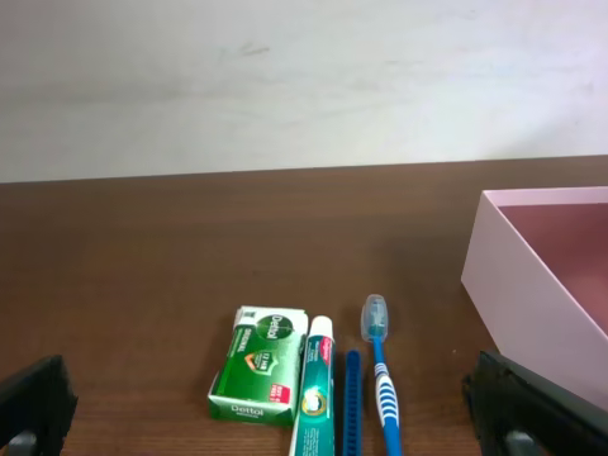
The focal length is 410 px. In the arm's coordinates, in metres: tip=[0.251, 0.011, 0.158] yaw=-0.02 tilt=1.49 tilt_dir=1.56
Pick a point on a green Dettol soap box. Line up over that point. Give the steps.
Green Dettol soap box: pixel (266, 378)
Where the gripper would land: below the picture
Gap right in the picture ≈ -0.012 m
Gap up in the picture ≈ 0.117 m
Picture right, in the arm's axes = (cos(yaw), sin(yaw)) = (cos(-0.02), sin(-0.02)) = (1.000, -0.020)
Picture up, in the arm's axes = (-sin(yaw), cos(yaw)) = (0.020, 1.000)
Move = gap right · picture right + gap up · picture up = -0.012 · (1.000, -0.020) + 0.117 · (0.020, 1.000) = (-0.010, 0.117) m
Goal = tip + move = (0.251, 0.011) + (-0.010, 0.117) = (0.241, 0.128) m
Length of the move = √((-0.010)² + 0.117²) = 0.117 m
Lined up already (within 0.02 m)? 0.117 ≥ 0.02, so no
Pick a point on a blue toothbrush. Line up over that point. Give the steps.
Blue toothbrush: pixel (379, 373)
Where the gripper would land: below the picture
Gap right in the picture ≈ 0.065 m
Gap up in the picture ≈ 0.130 m
Picture right, in the arm's axes = (cos(yaw), sin(yaw)) = (cos(-0.02), sin(-0.02)) = (1.000, -0.020)
Picture up, in the arm's axes = (-sin(yaw), cos(yaw)) = (0.020, 1.000)
Move = gap right · picture right + gap up · picture up = 0.065 · (1.000, -0.020) + 0.130 · (0.020, 1.000) = (0.068, 0.129) m
Goal = tip + move = (0.251, 0.011) + (0.068, 0.129) = (0.319, 0.140) m
Length of the move = √(0.068² + 0.129²) = 0.146 m
Lined up already (within 0.02 m)? 0.146 ≥ 0.02, so no
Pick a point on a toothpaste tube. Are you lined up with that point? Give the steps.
Toothpaste tube: pixel (313, 405)
Where the gripper would land: below the picture
Gap right in the picture ≈ 0.018 m
Gap up in the picture ≈ 0.102 m
Picture right, in the arm's axes = (cos(yaw), sin(yaw)) = (cos(-0.02), sin(-0.02)) = (1.000, -0.020)
Picture up, in the arm's axes = (-sin(yaw), cos(yaw)) = (0.020, 1.000)
Move = gap right · picture right + gap up · picture up = 0.018 · (1.000, -0.020) + 0.102 · (0.020, 1.000) = (0.020, 0.102) m
Goal = tip + move = (0.251, 0.011) + (0.020, 0.102) = (0.271, 0.113) m
Length of the move = √(0.020² + 0.102²) = 0.104 m
Lined up (within 0.02 m)? 0.104 ≥ 0.02, so no
